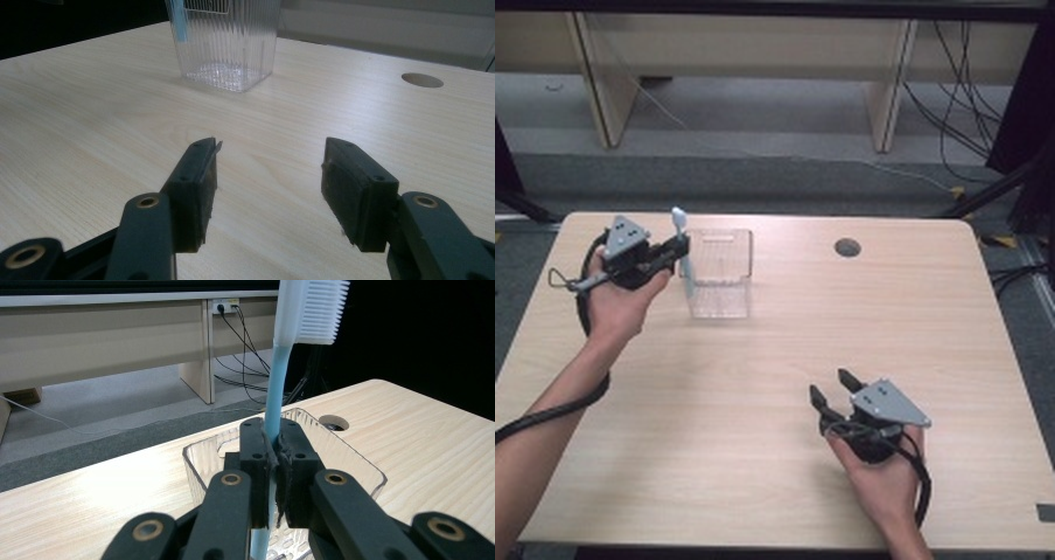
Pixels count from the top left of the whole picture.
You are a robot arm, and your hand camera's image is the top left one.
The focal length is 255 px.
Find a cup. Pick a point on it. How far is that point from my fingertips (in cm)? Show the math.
Where the fingertips would meet: at (267, 154), depth ≈ 11.2 cm
Cup: at (230, 40), depth ≈ 26.6 cm
Ahead = object depth - fingertip depth = 26.6 - 11.2 = 15.4 cm
Right of the fingertips ≈ -2.6 cm
Down from the fingertips ≈ -11.1 cm
Total distance = sqrt(ahead^2 + right^2 + down^2) = sqrt(15.4^2 + (-2.6)^2 + (-11.1)^2) = 19.2 cm
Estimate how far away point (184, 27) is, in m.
0.287
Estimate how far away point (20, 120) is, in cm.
25.0
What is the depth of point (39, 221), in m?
0.158
